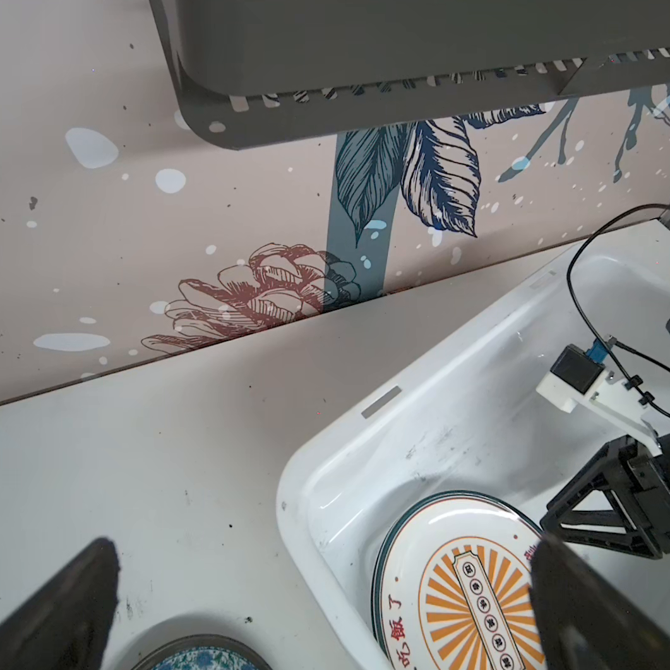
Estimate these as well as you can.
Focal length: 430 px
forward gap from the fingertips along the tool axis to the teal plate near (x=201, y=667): 4.6 inches
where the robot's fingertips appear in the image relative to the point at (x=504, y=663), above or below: above
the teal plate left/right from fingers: left by 3.6 inches
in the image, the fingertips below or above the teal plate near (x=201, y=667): above
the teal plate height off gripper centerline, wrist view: down by 11.3 inches
